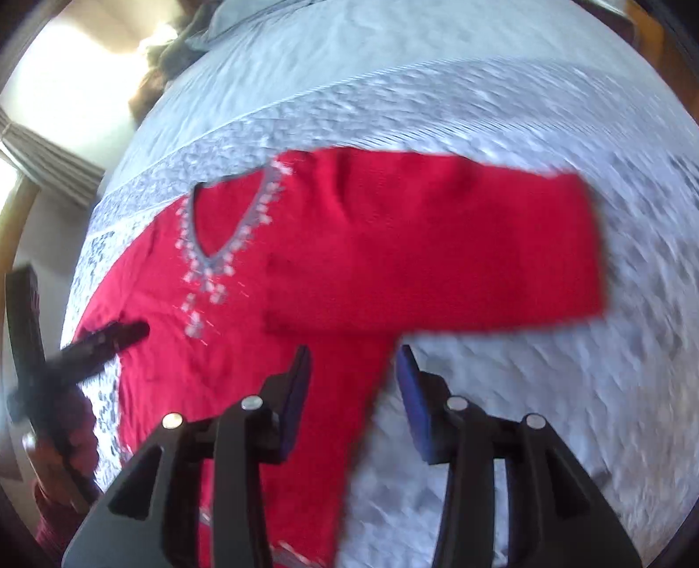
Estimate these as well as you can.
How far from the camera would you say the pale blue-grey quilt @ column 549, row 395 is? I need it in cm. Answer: The depth is 13.5 cm.
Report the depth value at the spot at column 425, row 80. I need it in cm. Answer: It's about 26.9 cm away.
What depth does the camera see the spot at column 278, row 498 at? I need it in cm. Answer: The spot at column 278, row 498 sits about 17.7 cm away.
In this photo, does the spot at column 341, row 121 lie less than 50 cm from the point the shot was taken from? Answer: yes
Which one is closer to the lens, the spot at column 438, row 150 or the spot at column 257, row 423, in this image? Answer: The spot at column 257, row 423, by the look of it.
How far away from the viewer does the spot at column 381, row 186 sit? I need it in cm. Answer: The camera is 23.9 cm from the spot at column 381, row 186.
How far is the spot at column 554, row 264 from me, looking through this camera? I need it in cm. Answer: The camera is 15.8 cm from the spot at column 554, row 264.
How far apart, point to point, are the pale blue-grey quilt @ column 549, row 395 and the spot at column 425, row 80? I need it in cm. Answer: About 36.8 cm.
